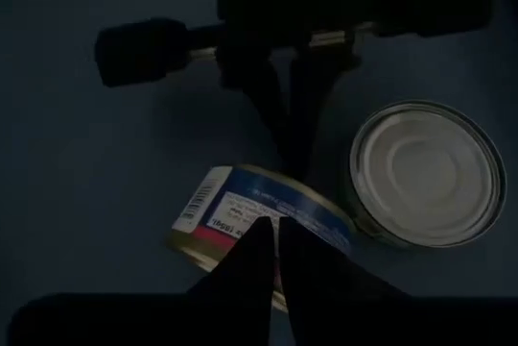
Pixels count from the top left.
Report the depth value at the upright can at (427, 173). 17.4 centimeters
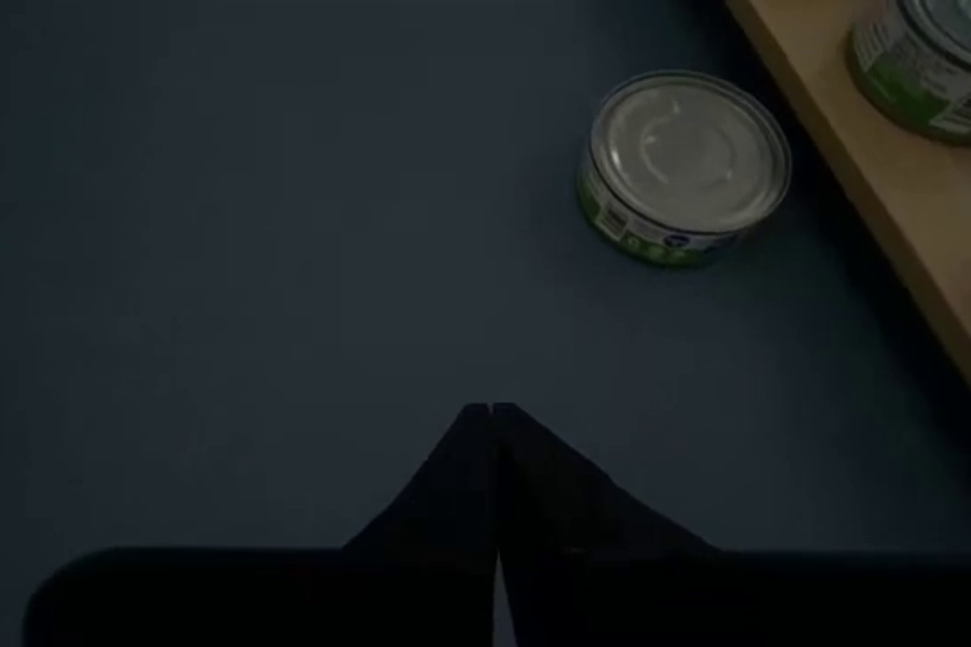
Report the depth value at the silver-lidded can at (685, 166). 24.4 centimeters
